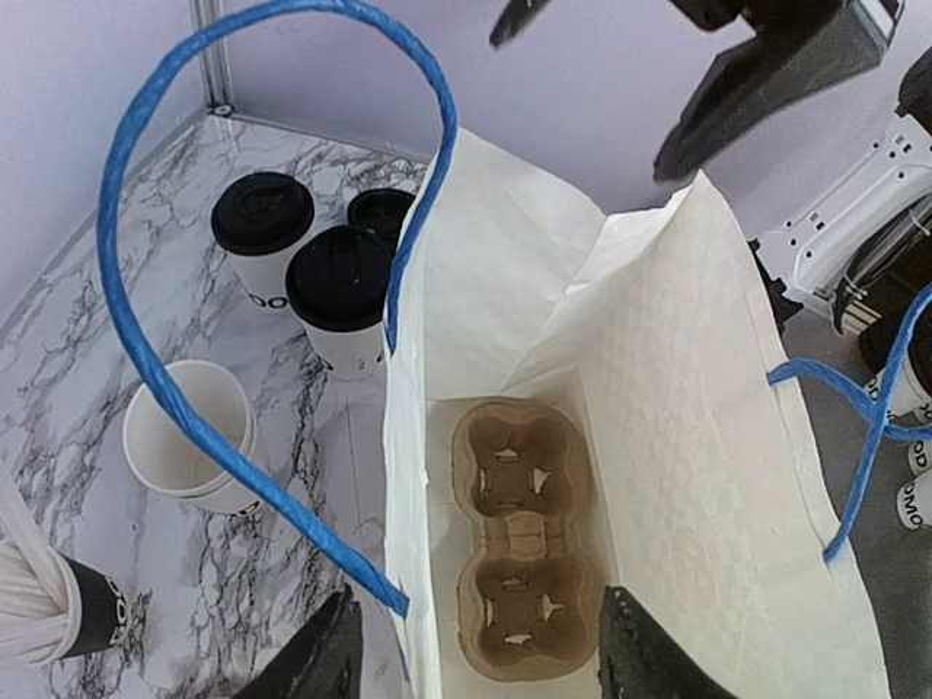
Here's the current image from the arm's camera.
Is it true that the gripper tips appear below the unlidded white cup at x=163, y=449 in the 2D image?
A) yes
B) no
A

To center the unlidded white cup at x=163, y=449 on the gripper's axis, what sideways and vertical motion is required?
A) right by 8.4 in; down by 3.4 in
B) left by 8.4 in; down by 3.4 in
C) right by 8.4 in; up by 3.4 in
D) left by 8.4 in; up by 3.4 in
B

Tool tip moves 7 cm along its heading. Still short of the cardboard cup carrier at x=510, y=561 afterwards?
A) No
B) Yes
B

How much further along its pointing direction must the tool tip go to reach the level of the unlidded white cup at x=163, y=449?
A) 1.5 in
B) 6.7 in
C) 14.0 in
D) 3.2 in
B

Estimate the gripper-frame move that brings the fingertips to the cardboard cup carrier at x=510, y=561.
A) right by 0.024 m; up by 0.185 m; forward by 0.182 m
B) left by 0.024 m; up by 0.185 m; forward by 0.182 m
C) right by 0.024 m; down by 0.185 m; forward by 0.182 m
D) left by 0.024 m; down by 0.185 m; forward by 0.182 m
C

